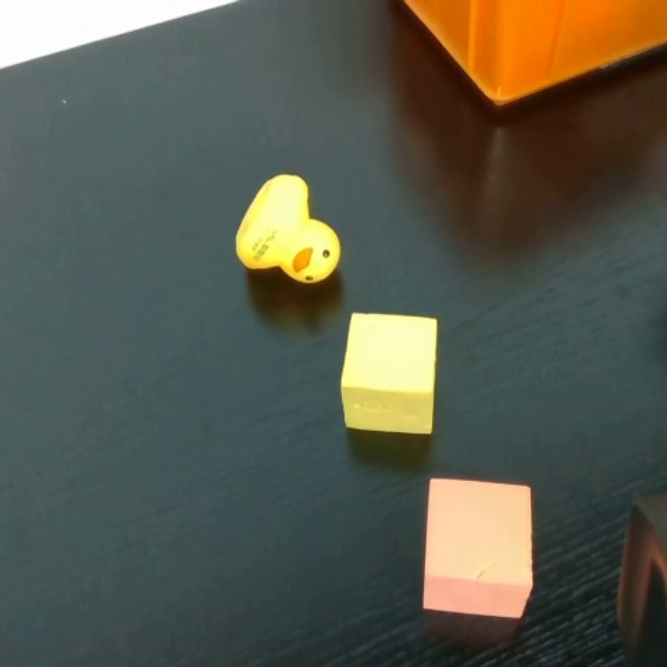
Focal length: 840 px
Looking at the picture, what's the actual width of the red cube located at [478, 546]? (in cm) 3.7
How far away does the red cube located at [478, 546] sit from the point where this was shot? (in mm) 299
